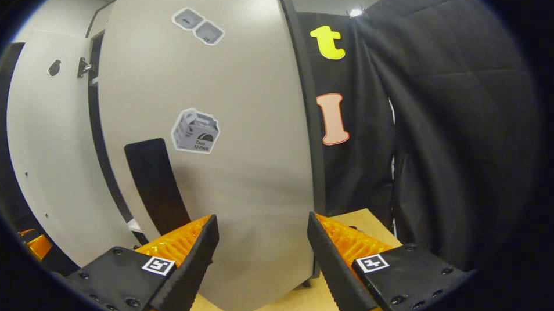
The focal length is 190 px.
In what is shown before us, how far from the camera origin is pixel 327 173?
0.998m

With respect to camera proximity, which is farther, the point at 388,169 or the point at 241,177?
the point at 388,169

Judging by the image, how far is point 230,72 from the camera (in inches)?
8.67

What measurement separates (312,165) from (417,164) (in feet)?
2.677

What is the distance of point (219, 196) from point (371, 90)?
1069mm

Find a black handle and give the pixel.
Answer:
(153,182)

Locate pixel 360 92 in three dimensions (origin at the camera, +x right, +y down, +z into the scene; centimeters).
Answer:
(51.7, -41.6, 97.6)

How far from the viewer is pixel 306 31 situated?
2.898 ft

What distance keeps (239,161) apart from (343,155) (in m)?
0.877

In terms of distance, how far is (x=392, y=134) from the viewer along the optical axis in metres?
0.899

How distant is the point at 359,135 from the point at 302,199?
0.895 m

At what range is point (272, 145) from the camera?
256 mm

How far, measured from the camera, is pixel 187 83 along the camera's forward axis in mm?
213

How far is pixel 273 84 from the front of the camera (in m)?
0.234

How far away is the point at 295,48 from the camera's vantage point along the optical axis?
0.223 m

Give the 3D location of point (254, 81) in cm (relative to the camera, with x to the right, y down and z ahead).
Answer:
(-2.9, -11.2, 22.9)

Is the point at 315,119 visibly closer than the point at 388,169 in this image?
Yes

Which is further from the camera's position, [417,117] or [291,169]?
[417,117]
